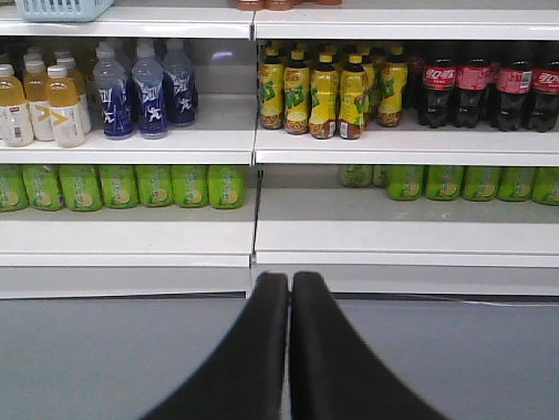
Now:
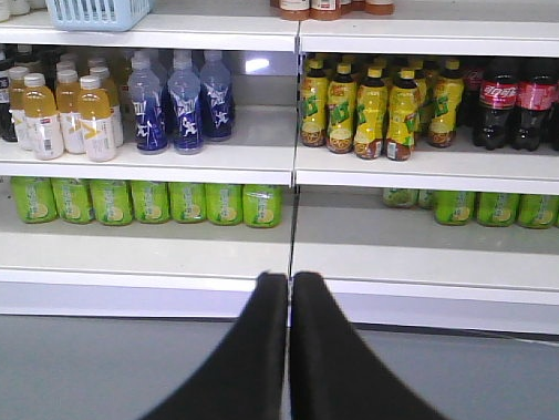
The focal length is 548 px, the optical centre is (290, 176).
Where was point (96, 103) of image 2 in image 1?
[64, 91]
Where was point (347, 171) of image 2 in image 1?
[303, 149]
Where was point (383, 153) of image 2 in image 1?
[336, 133]
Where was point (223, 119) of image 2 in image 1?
[186, 105]
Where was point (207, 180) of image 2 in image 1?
[173, 161]
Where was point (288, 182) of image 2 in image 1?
[248, 161]
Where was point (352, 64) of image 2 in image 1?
[305, 52]
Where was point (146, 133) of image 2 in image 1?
[113, 119]
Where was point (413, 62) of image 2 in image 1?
[361, 49]
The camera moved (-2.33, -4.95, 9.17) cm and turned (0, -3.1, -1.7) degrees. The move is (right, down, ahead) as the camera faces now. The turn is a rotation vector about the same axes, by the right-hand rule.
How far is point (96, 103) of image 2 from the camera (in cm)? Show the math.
Same point in image 1: (64, 91)
Lens distortion: small
Corrected for the turn = (64, 91) rotated by (0, 3.1, 1.7) degrees = (101, 87)
Parallax in y = 87 − 103 = -16 px
Pixels from centre = 87 − 176 = -89 px
Depth = (focal length × move down − pixels from centre × move ahead) ÷ parallax = (548 × (-4.95) − (-89) × 9.17) ÷ (-16) = (-2712.6 − (-816.13)) ÷ (-16) = -1896.47 ÷ (-16) = 118.5 cm
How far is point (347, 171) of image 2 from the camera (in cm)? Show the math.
Same point in image 1: (303, 149)
Lens distortion: small
Corrected for the turn = (303, 149) rotated by (0, 3.1, 1.7) degrees = (334, 150)
Parallax in y = 150 − 171 = -21 px
Pixels from centre = 150 − 176 = -26 px
Depth = (focal length × move down − pixels from centre × move ahead) ÷ parallax = (548 × (-4.95) − (-26) × 9.17) ÷ (-21) = (-2712.6 − (-238.42)) ÷ (-21) = -2474.18 ÷ (-21) = 117.8 cm
